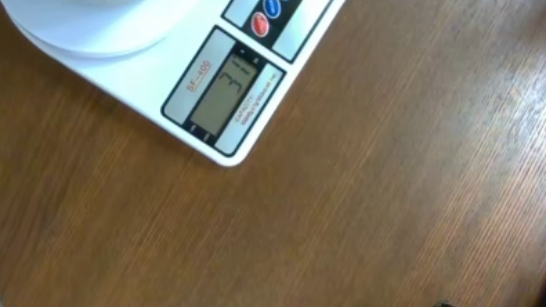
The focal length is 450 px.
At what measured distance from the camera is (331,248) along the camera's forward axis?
308 millimetres

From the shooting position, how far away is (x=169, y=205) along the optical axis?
0.980ft

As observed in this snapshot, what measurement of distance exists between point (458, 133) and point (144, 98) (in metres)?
0.212

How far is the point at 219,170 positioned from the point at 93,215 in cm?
9.1

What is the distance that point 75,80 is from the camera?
29.9 cm

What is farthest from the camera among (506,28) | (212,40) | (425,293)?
(506,28)

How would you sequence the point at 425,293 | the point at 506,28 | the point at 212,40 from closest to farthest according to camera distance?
the point at 212,40 → the point at 425,293 → the point at 506,28

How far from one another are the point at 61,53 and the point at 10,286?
162 mm

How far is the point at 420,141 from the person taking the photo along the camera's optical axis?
32.0 centimetres

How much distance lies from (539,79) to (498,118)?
1.56 inches

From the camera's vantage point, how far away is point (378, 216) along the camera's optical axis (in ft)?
1.026

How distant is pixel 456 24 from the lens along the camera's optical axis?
329 millimetres

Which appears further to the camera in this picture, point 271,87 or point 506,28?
point 506,28

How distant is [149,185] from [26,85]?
0.368 feet

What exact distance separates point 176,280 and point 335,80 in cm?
17.4

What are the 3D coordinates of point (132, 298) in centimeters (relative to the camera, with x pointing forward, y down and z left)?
(29.1, 9.8, 9.5)

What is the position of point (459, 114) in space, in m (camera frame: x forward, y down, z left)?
(0.324, -0.027, -0.126)

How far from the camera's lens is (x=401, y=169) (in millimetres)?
317

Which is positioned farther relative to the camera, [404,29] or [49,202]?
[404,29]

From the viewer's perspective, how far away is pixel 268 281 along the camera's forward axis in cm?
30.2

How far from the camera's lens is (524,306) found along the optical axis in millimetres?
318

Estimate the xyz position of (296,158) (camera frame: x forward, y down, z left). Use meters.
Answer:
(0.310, 0.003, -0.015)
